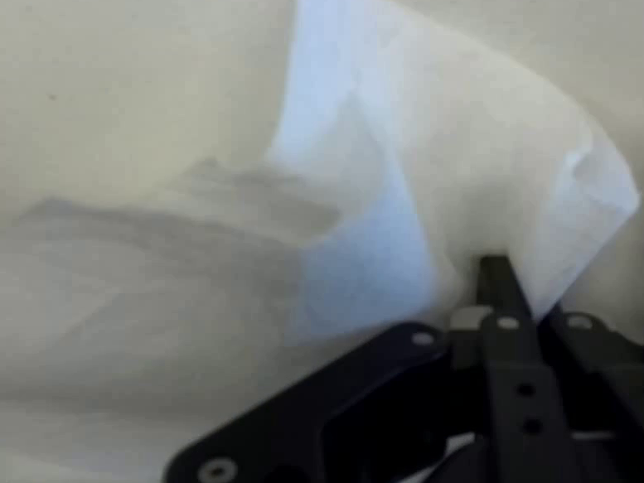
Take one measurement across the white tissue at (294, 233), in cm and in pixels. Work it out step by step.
Physical size ≈ 17.4 cm
Endpoints: (20, 452), (511, 62)
Apparent size = √((511 - 20)² + (452 - 62)²) = 627 px
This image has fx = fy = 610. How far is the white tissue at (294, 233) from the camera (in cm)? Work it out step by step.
Distance = focal length × physical size / apparent size = 610 × 17.4 / 627 = 16.9 cm
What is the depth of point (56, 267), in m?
0.157
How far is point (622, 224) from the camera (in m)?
0.161
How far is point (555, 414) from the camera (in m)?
0.091
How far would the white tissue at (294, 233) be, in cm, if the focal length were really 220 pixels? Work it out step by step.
Distance = focal length × physical size / apparent size = 220 × 17.4 / 627 = 6.1 cm
